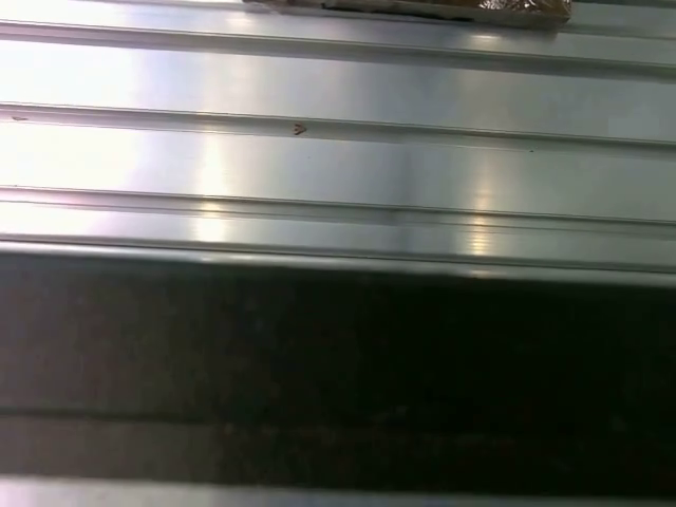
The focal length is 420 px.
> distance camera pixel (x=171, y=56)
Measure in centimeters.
Approximately 20.3 centimeters
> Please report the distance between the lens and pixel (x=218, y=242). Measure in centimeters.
Approximately 19.7 centimeters
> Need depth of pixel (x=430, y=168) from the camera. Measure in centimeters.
Approximately 20.6 centimeters
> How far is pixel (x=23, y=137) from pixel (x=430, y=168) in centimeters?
Approximately 19.7 centimeters
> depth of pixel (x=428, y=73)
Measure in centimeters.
Approximately 20.8 centimeters
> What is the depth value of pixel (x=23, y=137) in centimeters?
Approximately 19.9 centimeters
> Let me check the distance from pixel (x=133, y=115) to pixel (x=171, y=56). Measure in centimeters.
Approximately 3.4 centimeters
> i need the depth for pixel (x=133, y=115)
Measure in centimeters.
Approximately 20.2 centimeters
